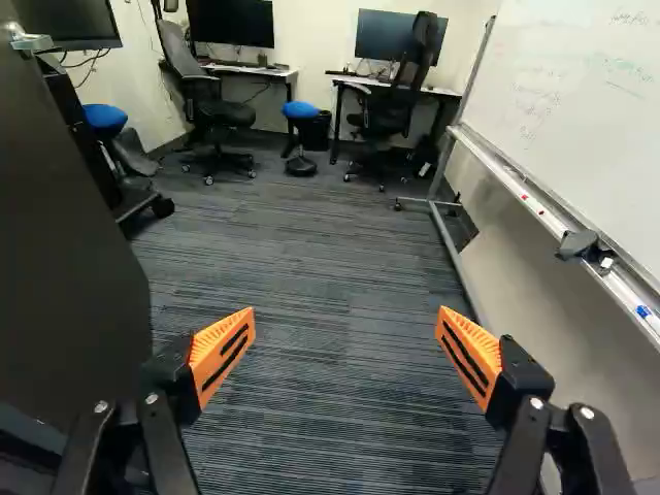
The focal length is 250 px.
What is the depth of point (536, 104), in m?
0.95
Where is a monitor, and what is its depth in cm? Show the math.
Location: (219, 21)
Opposite edges: (190, 24), (272, 24)
Size in pixels = 272 − 190 = 82 px
Physical size ≈ 80.0 cm
Distance from the camera = focal length × physical size / size in pixels = 250 × 80.0 / 82 = 243.9 cm
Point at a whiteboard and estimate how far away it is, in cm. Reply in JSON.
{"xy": [564, 97], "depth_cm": 82.3}
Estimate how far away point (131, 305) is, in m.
0.94
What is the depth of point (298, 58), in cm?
260.8
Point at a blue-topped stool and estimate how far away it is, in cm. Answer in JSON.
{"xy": [310, 121], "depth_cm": 221.3}
